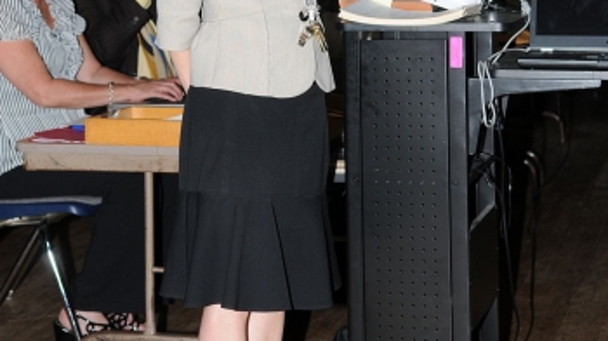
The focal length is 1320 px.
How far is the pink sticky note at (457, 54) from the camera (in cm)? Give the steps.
Edge pixels: (456, 35), (456, 68)
Real size: about 7.1 cm
Apparent size = 68 - 35 = 33 px
Depth = focal length * real size / apparent size = 1320 * 7.1 / 33 = 284.0 cm
